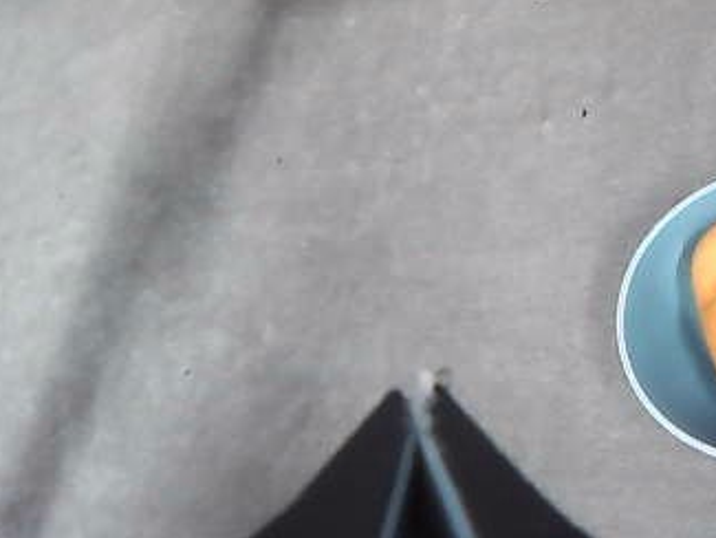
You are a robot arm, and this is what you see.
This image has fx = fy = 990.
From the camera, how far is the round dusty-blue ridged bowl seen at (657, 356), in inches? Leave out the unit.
16.0

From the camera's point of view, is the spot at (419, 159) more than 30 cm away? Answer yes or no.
Yes

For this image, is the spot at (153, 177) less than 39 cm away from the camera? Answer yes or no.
No

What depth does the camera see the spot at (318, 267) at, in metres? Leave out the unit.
0.594

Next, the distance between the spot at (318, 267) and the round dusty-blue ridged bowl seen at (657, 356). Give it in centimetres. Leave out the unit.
24.1

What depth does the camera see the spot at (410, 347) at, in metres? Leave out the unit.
0.532

